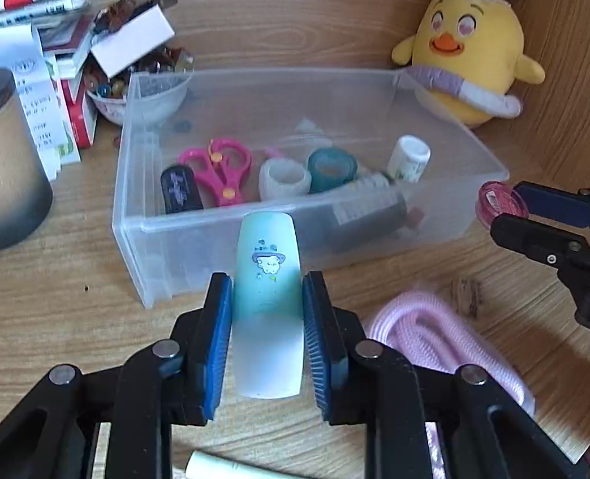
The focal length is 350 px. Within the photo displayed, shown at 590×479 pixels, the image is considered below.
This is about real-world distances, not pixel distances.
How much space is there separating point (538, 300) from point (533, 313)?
1.8cm

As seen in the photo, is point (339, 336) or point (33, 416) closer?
point (33, 416)

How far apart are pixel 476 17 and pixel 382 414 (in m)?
0.409

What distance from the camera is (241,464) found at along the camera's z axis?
0.474 feet

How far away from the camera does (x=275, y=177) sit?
0.256 m

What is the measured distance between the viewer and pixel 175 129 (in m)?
0.286

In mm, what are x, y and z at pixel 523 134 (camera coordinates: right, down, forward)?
(321, -132, 391)

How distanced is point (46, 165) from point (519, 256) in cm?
43.7

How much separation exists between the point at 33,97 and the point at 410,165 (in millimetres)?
311

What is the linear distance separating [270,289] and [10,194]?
19.8cm

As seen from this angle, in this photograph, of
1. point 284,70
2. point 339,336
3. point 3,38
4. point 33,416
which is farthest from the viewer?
point 284,70

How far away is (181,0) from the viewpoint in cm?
28.5

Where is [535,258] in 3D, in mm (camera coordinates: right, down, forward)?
(119, 13, 142)

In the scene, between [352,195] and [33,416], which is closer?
[33,416]

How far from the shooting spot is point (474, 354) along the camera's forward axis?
17.1cm

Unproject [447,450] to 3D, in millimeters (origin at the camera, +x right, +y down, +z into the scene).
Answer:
(34, 48, 61)

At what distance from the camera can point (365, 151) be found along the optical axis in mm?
332

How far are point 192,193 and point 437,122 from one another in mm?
215

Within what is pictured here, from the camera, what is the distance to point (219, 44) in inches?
13.37

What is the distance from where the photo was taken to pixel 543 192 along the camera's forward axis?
0.165 m

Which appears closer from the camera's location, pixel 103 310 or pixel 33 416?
pixel 33 416

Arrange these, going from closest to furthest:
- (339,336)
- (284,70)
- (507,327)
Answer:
(339,336) → (507,327) → (284,70)

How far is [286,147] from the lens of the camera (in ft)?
1.040
